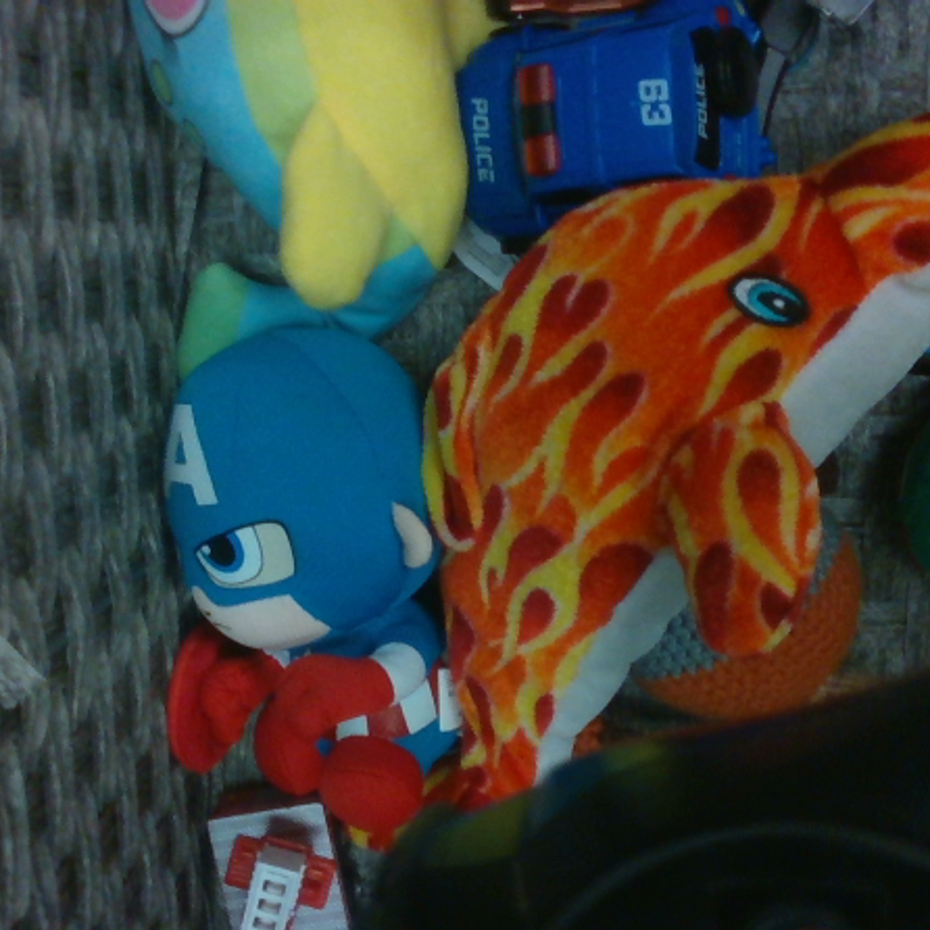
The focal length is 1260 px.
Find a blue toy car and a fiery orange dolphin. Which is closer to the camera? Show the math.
Blue toy car: pixel (620, 128), depth ≈ 34.6 cm
Fiery orange dolphin: pixel (672, 397), depth ≈ 31.1 cm
Comparison: 31.1 < 34.6
Closer to the camera: fiery orange dolphin
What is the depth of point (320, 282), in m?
0.352
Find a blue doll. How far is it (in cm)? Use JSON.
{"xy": [295, 470], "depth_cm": 35.6}
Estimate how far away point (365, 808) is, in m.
0.409
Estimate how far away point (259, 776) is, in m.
0.473
